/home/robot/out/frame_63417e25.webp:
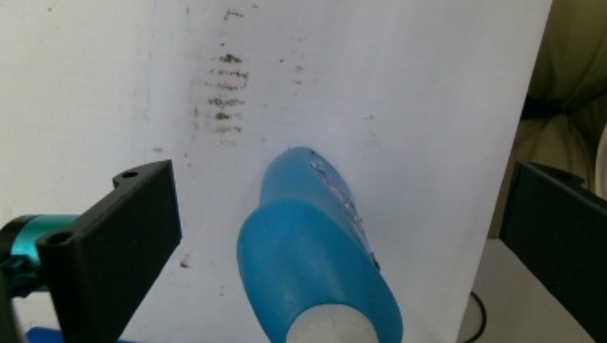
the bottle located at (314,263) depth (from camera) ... 5.1 inches.
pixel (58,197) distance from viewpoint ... 11.7 inches.
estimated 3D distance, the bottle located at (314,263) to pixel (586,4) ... 17.5 inches.
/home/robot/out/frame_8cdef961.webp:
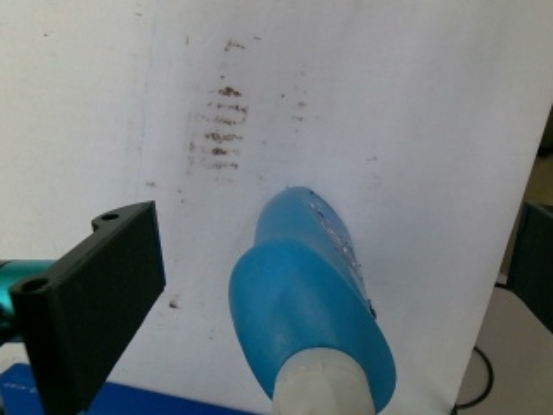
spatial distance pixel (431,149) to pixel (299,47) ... 4.8 inches.
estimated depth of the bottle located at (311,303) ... 5.3 inches.
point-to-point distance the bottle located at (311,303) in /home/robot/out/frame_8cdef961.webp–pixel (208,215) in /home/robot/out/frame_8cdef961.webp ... 7.2 inches.
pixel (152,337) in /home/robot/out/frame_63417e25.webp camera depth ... 12.7 inches.
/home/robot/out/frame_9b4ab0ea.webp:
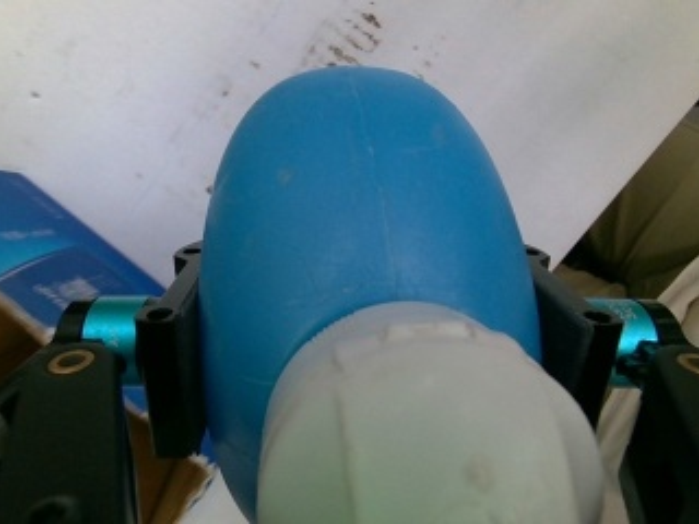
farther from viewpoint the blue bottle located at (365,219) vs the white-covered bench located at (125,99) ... The white-covered bench.
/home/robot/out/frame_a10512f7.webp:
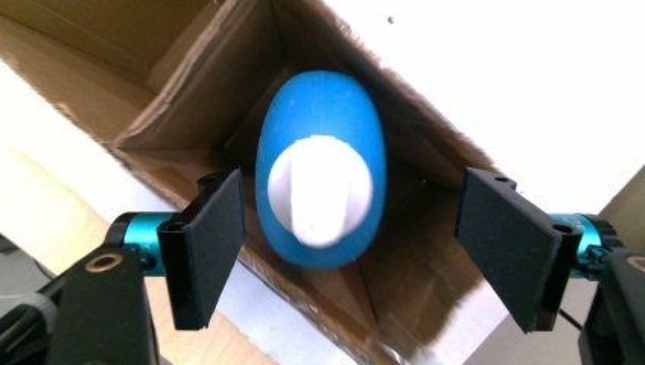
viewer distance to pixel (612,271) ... 2.5 inches.
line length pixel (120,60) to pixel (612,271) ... 11.6 inches.
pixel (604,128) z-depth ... 11.4 inches.
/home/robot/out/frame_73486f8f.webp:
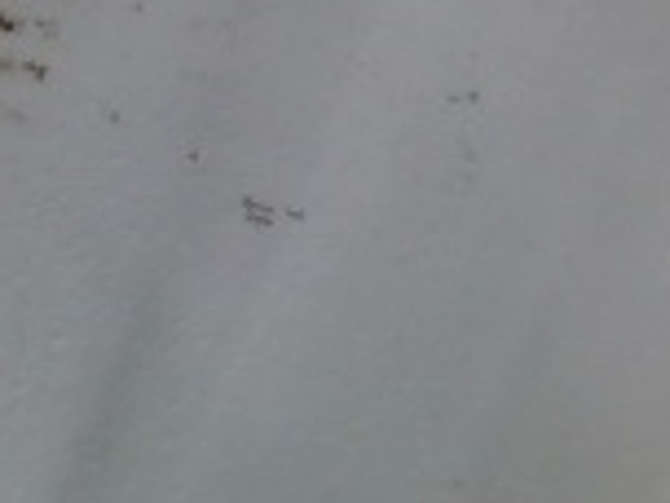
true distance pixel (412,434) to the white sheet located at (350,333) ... 1.3 inches.
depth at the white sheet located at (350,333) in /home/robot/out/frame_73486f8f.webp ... 9.8 inches.
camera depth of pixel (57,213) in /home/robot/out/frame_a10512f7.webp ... 12.4 inches.
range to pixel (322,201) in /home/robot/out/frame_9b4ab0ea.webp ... 3.2 inches.
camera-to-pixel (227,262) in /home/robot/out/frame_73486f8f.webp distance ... 9.5 inches.
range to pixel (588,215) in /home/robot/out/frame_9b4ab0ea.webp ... 15.4 inches.
